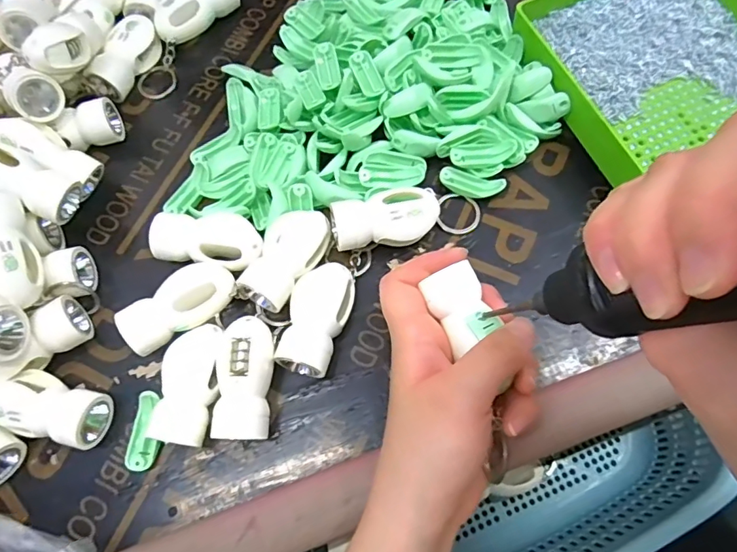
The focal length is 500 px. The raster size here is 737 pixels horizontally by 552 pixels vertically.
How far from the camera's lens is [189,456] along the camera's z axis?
11.01 inches

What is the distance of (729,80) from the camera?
13.13 inches

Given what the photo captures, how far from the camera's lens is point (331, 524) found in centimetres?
25.6

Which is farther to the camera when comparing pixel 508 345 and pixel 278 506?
pixel 278 506

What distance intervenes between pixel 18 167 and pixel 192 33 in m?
0.163

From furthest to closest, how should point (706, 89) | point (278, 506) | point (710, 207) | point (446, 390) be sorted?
point (706, 89), point (278, 506), point (446, 390), point (710, 207)

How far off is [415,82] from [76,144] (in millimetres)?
236

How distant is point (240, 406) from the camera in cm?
26.5

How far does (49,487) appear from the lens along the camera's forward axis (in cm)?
28.1

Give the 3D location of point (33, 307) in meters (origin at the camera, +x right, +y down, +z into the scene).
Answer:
(-0.187, 0.018, 0.280)

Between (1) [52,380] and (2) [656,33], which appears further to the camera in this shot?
(2) [656,33]

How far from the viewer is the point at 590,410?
0.258m

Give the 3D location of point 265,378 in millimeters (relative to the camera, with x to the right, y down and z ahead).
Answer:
(-57, 56, 275)

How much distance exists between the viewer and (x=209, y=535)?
0.842 ft

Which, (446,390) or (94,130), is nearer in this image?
(446,390)

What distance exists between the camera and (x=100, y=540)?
265mm

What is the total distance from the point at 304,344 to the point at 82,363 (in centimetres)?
14.1

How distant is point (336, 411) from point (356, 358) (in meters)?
0.032

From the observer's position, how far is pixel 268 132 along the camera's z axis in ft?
1.111

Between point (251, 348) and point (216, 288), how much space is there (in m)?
0.045

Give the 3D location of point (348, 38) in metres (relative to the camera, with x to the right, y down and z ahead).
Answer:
(-0.014, -0.171, 0.361)

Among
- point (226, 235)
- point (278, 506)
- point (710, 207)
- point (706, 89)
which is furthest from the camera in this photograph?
point (706, 89)

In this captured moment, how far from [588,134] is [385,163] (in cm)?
13.0
